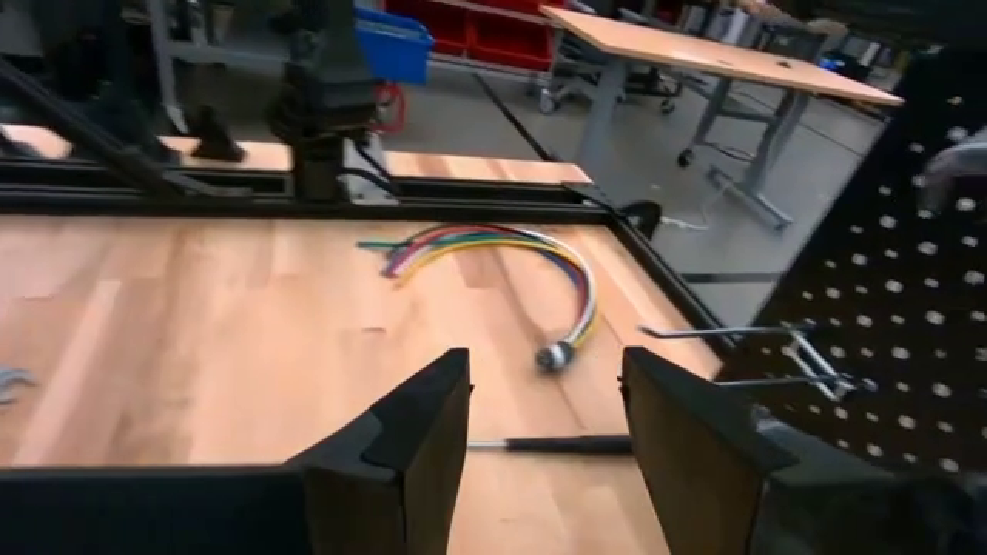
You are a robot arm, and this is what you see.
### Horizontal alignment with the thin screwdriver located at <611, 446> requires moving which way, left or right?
right

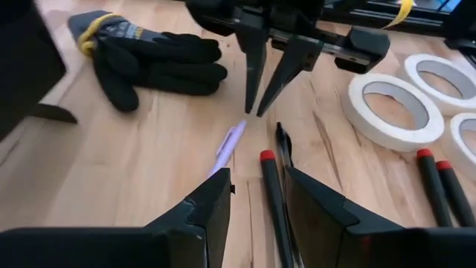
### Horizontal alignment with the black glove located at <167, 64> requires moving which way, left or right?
left

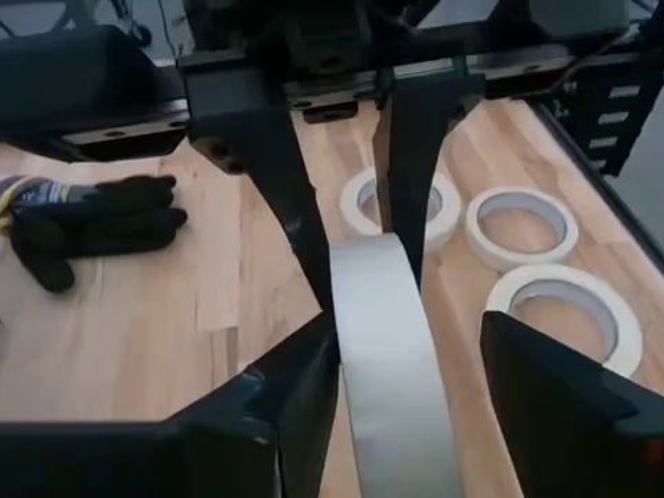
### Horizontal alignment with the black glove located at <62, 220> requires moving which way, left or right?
left

